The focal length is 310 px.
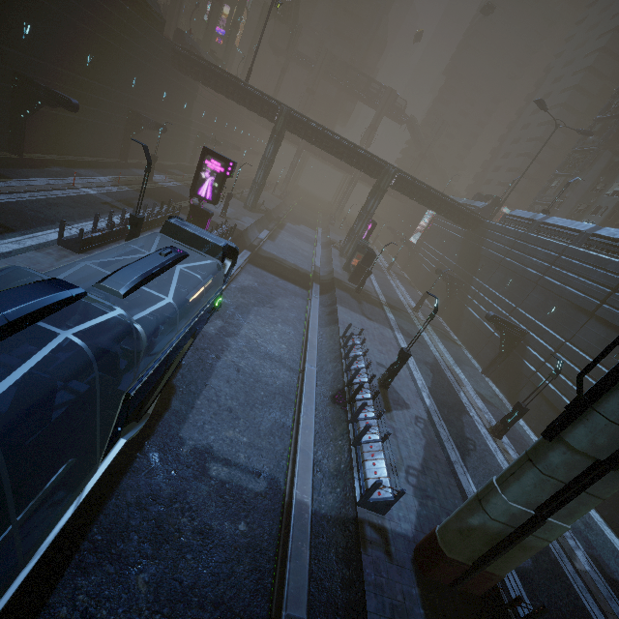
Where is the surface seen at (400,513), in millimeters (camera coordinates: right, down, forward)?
(3057, 6809, 10352)

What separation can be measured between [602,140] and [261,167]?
149 feet

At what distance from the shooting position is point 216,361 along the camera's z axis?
1420cm

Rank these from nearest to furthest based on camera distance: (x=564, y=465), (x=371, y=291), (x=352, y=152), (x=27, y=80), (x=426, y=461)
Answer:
(x=564, y=465)
(x=426, y=461)
(x=27, y=80)
(x=371, y=291)
(x=352, y=152)

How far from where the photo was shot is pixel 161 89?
33469 mm

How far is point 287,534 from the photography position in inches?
339

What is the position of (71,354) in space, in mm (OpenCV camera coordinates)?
(-5079, 958, 6594)

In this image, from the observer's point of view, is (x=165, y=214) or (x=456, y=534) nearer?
(x=456, y=534)

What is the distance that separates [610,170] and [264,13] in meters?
66.7

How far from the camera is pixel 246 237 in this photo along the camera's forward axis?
31.0 m

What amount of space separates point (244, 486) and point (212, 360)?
5937 millimetres

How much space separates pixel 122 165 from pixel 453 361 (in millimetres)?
35519

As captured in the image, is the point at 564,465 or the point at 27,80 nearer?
the point at 564,465

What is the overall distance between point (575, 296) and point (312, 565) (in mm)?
24646

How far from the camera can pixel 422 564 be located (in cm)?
879

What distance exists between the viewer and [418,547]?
9.12 m

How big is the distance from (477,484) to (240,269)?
1973 centimetres

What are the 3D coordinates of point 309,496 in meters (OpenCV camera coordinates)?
(-0.02, 5.89, 9.73)

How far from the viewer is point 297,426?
42.0 feet

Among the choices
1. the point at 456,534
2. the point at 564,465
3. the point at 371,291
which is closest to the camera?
the point at 564,465

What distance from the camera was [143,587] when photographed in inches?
270

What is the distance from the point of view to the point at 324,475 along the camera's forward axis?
37.0 feet

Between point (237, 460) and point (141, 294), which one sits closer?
point (141, 294)
